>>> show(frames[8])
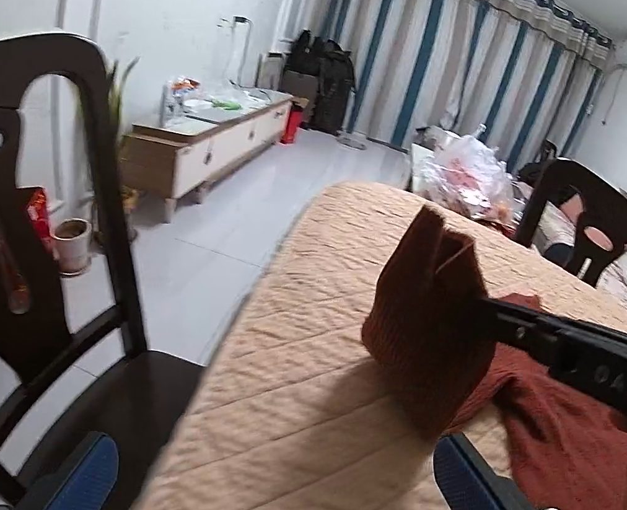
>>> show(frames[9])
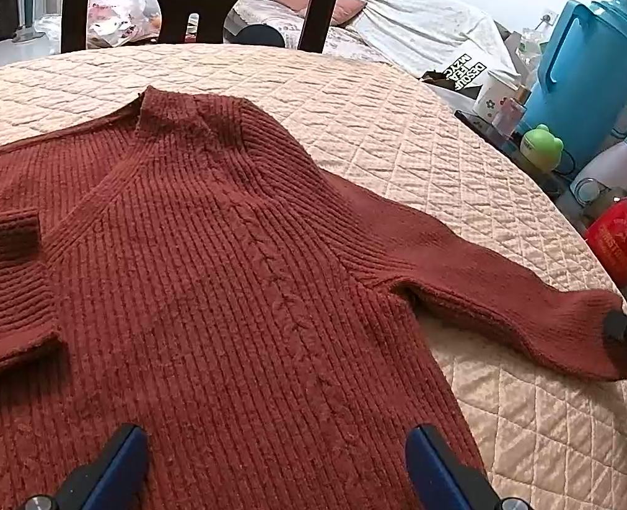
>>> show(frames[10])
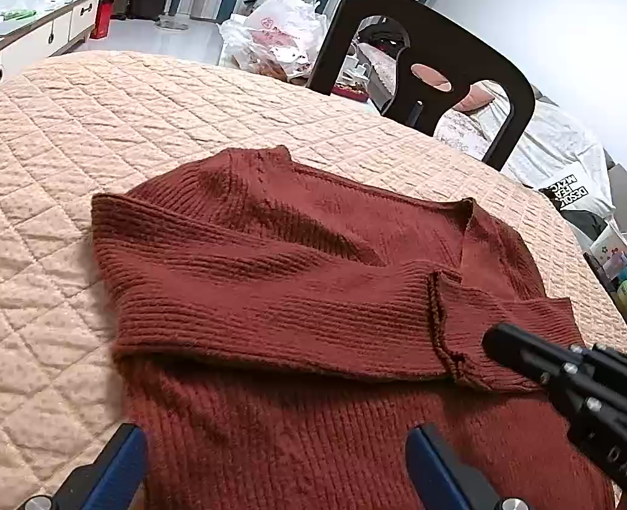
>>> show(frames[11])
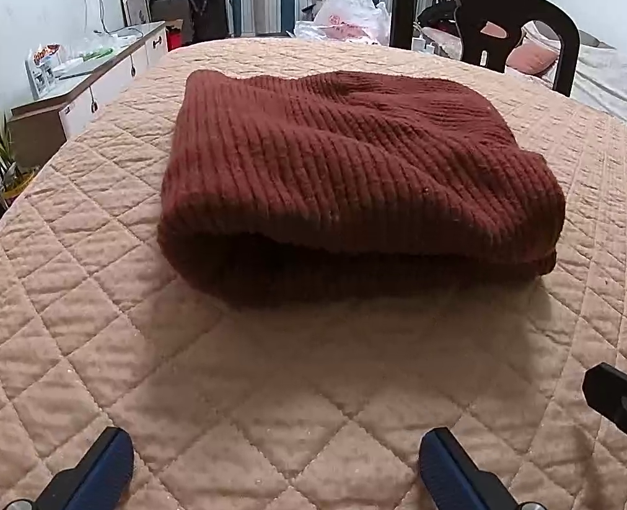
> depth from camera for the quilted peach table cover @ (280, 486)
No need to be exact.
4 inches
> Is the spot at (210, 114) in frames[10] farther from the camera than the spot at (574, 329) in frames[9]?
yes
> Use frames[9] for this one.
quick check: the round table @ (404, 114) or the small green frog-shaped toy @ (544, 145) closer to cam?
the round table
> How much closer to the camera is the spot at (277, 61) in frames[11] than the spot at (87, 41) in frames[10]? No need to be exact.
67 inches
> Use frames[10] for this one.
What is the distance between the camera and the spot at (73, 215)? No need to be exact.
7 inches
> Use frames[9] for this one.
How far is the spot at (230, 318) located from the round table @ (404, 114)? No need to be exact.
13 inches
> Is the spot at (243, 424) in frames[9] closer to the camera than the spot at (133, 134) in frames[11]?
yes
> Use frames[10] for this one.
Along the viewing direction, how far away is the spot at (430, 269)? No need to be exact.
9 inches
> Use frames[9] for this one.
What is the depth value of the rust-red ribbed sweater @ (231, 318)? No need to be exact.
6 inches
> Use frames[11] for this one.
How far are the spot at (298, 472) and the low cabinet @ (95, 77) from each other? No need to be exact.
73 inches
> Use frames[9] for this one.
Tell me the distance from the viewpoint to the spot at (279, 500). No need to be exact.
4 inches
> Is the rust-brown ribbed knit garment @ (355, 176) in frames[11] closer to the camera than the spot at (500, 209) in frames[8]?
yes
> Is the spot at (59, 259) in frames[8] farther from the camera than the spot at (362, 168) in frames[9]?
yes
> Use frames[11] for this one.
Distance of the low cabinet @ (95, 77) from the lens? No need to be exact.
55 inches
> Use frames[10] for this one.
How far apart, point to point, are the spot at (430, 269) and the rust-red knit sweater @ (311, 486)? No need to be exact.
6 inches
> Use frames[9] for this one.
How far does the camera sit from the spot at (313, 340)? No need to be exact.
6 inches
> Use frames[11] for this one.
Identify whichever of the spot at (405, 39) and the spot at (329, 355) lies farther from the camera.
the spot at (405, 39)
